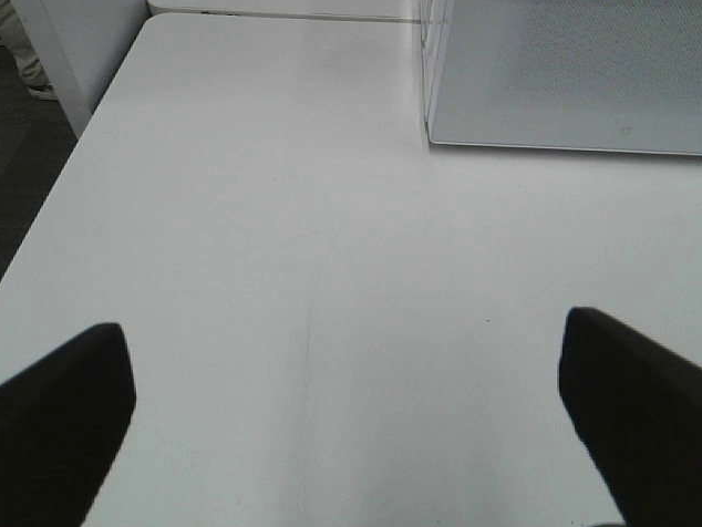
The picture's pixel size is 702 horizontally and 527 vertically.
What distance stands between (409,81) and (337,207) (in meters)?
0.208

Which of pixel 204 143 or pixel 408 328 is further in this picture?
pixel 204 143

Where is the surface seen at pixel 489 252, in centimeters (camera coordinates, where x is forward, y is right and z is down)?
(46.3, 11.7, -0.9)

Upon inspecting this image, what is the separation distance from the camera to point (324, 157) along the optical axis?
1.745ft

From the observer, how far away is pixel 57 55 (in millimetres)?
528

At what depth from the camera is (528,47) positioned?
0.437 metres

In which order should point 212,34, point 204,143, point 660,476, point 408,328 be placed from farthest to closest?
point 212,34 → point 204,143 → point 408,328 → point 660,476

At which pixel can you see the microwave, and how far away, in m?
[566, 69], 0.452 m

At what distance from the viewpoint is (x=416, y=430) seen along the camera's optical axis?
1.220ft

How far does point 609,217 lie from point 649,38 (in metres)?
0.149

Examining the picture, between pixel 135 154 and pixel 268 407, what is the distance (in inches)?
11.73

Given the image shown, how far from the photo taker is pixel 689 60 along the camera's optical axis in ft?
1.450

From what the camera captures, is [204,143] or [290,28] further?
[290,28]

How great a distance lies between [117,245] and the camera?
463 millimetres

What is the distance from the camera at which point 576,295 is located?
17.24 inches

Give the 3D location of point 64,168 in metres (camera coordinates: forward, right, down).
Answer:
(0.518, -0.271, -0.090)

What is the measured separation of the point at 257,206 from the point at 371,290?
136mm

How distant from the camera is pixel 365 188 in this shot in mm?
506
